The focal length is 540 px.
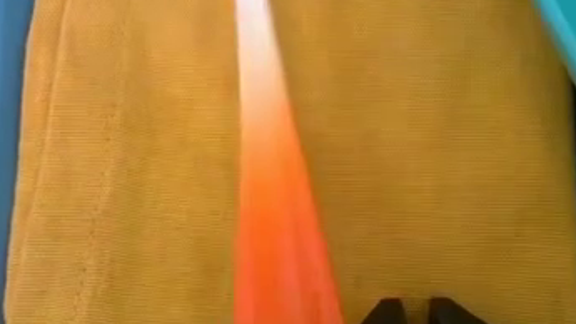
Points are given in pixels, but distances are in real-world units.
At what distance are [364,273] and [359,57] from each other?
46 millimetres

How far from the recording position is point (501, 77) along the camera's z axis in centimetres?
10.9

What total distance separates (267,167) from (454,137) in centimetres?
3.9

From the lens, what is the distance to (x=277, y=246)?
0.357 ft

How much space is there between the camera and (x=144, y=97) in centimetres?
12.2

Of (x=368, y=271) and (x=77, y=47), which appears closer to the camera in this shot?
(x=368, y=271)

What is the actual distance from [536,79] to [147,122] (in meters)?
0.082

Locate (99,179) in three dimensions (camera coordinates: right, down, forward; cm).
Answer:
(-3.8, 0.4, 11.8)

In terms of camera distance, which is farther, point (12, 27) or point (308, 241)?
point (12, 27)

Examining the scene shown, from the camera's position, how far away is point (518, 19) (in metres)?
0.112

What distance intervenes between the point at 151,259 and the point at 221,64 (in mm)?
44

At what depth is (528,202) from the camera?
101mm

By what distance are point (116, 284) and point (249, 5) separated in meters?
0.066

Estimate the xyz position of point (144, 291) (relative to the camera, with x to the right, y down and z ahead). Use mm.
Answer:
(-28, 26, 110)

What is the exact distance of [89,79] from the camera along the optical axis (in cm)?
12.4

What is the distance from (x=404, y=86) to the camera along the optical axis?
114mm

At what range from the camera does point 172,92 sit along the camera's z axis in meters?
0.121

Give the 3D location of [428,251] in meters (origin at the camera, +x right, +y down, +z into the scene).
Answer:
(0.028, 0.017, 0.102)

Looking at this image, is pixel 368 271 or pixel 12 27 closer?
pixel 368 271

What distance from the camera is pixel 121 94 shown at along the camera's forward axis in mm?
122

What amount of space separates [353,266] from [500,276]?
2.9cm
